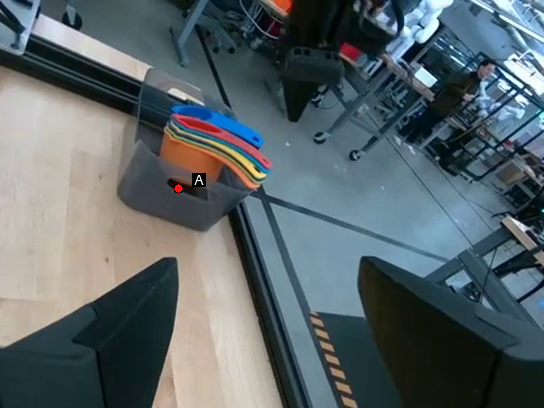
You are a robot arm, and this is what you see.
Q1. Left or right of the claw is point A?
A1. That's left.

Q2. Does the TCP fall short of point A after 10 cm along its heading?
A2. yes

